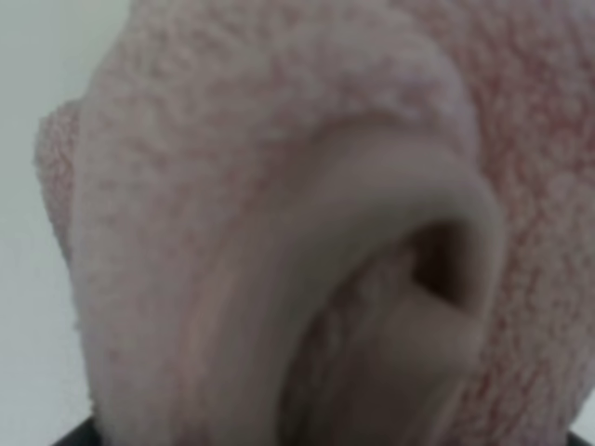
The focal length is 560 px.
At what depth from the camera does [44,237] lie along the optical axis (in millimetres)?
176

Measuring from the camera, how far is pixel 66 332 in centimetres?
17.9

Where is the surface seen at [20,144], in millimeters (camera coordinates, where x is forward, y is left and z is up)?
(173, 84, 25)

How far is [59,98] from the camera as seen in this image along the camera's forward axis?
17.3 centimetres

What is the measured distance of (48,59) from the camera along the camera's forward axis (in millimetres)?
172

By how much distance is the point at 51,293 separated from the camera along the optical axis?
17.8cm

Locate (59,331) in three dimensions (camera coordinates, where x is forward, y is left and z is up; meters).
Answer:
(0.179, 0.075, -0.033)

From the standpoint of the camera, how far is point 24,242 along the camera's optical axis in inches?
6.92

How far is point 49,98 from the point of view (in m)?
0.17

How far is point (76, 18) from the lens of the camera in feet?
0.56

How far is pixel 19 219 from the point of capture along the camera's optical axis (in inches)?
6.89

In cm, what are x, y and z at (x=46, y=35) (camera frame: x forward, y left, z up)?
(17.2, 7.5, 5.8)
